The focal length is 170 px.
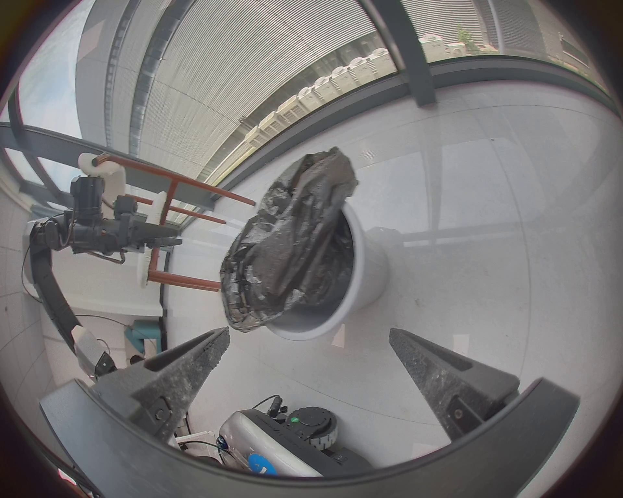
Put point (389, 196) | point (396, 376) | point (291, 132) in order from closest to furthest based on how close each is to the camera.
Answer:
point (396, 376) → point (389, 196) → point (291, 132)

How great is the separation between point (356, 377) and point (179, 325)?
2.114m

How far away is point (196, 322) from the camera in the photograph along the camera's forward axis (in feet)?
3.689

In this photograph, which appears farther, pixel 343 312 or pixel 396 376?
pixel 396 376

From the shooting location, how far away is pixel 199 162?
3.075 ft

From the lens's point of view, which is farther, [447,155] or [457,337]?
[447,155]

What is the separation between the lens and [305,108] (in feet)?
1.896

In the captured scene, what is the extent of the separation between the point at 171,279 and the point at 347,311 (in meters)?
0.604

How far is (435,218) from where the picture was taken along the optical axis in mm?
319

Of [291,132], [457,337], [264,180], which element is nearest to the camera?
[457,337]

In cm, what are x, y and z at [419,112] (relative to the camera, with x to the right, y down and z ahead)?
(32.5, -41.1, 35.9)

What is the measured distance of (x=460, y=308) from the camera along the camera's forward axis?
0.845ft

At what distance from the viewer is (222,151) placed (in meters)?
0.825

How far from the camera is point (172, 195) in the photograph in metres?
0.549

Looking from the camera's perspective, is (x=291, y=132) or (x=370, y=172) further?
(x=291, y=132)

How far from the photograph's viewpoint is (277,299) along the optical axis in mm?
227

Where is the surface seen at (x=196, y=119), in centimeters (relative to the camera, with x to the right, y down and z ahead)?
(-54.6, -62.6, 58.5)

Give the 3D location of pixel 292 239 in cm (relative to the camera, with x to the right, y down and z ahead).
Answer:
(-2.3, -1.3, 20.6)

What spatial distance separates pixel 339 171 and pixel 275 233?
0.117 meters

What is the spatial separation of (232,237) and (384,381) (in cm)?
93.7

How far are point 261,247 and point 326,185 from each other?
11.7 centimetres

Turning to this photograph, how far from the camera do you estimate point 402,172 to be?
382 millimetres

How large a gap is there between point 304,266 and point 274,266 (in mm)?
41
